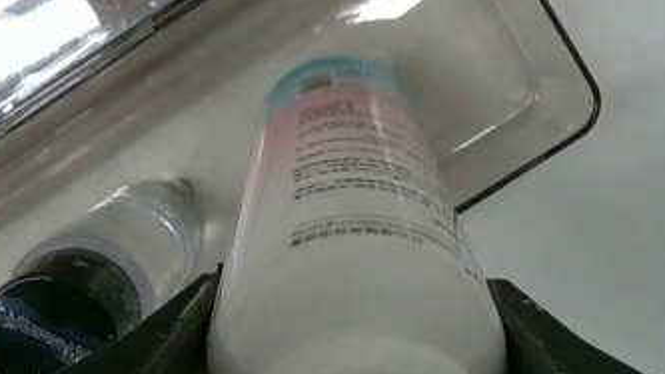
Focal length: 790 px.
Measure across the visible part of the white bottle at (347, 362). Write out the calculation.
Physical span ≈ 4.0 cm
Opposite edges: (208, 362), (504, 362)
Span in the image = 504 − 208 = 296 px
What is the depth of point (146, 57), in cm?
23.0
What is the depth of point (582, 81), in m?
0.248
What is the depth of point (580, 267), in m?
0.257
